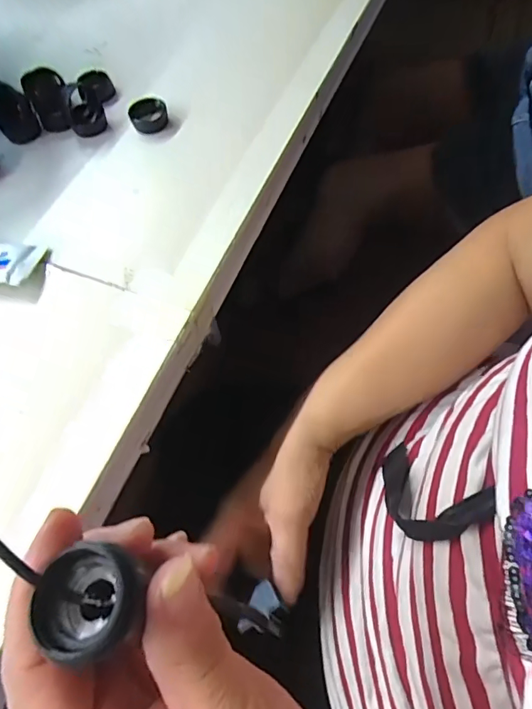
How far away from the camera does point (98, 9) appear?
0.514 metres

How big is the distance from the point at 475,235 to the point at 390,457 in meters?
0.174

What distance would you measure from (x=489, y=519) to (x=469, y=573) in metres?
0.028

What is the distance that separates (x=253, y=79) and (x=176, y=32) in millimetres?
124

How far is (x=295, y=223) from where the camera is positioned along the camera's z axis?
33.69 inches

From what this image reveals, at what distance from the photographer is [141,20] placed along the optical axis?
52.0 cm

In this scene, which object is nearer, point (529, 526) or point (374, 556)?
point (529, 526)

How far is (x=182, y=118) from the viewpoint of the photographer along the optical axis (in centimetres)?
65.6

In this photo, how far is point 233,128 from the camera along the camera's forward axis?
683 millimetres

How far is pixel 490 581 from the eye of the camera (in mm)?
218

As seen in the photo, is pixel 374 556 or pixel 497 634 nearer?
pixel 497 634

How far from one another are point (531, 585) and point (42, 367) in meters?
0.287

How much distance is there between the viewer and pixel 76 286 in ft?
0.996

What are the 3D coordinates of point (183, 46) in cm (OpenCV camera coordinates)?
(-9.9, -36.9, 54.7)

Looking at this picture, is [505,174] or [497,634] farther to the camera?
[505,174]

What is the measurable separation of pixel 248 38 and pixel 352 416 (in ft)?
1.654

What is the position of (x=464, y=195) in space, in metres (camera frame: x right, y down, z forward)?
(0.299, -0.240, 0.689)

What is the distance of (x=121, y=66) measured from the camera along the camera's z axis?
586 mm

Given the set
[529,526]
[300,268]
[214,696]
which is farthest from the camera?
[300,268]

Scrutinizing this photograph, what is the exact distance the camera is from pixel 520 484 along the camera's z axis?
0.660ft

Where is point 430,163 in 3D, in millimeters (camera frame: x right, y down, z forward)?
(244, -284, 680)

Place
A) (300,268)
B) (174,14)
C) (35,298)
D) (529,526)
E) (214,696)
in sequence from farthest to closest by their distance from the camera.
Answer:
(300,268), (174,14), (35,298), (529,526), (214,696)

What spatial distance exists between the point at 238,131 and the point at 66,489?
0.587 meters
